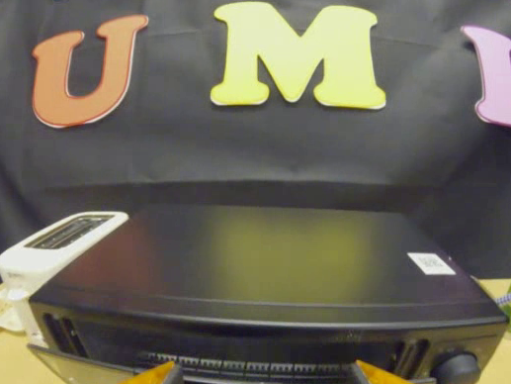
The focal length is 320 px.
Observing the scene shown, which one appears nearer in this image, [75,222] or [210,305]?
[210,305]

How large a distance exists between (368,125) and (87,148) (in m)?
0.56

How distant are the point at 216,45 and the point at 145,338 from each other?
622mm

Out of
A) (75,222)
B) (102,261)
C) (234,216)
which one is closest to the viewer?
(102,261)

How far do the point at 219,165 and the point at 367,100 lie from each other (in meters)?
0.32

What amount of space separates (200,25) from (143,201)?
0.45 m

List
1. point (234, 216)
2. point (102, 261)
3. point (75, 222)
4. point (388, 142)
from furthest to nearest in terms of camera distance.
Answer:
1. point (388, 142)
2. point (75, 222)
3. point (234, 216)
4. point (102, 261)

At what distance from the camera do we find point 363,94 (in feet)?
1.90

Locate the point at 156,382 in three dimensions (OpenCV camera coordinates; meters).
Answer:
(-0.045, 0.092, 0.109)

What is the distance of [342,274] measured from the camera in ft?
0.65

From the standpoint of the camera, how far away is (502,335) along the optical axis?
5.31 inches

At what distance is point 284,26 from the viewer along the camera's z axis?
585 mm

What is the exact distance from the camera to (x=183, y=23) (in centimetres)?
58.5

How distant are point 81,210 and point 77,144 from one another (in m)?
0.16

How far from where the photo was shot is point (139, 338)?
16.2 centimetres

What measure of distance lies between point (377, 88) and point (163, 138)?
0.43 meters

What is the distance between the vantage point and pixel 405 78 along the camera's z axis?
1.877ft

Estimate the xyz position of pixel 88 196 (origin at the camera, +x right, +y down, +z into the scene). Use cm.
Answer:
(-34.5, -0.4, 59.7)

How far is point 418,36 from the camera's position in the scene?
563 mm

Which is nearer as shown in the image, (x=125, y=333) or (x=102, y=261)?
(x=125, y=333)

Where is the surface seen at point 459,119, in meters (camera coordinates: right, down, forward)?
(0.424, -0.200, 0.558)

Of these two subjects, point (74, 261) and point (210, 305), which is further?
point (74, 261)

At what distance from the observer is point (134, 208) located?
594mm
